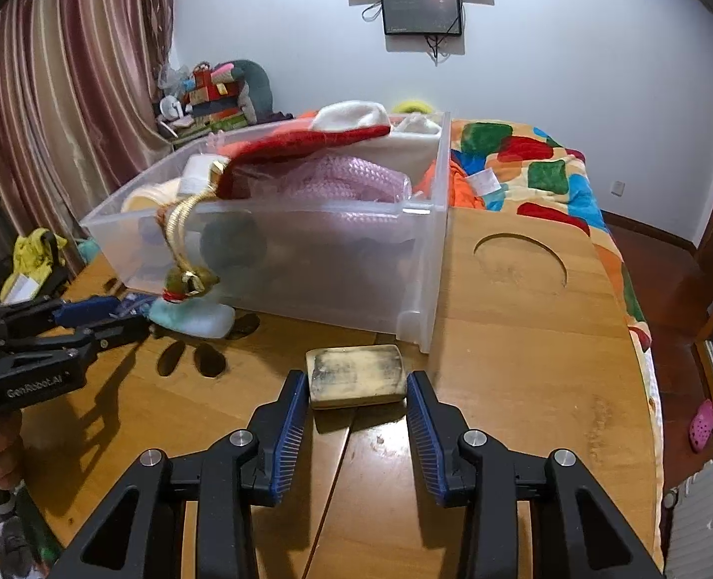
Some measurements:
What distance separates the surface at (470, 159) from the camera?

Roughly 75.0 cm.

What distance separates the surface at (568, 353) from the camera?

Roughly 13.2 cm.

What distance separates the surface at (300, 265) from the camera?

Roughly 13.0 cm.

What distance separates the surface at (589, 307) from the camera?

Roughly 15.1 cm.

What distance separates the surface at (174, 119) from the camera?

Roughly 146.3 cm.

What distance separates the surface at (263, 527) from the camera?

Roughly 8.8 cm.

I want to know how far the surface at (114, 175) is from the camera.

About 135.1 cm from the camera.

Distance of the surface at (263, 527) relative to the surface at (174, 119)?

Somewhere around 211.5 cm.

